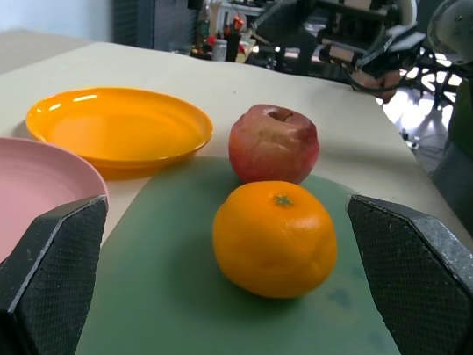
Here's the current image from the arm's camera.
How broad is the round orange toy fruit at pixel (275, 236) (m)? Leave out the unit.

0.070

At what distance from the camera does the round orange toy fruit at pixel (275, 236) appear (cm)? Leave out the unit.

18.5

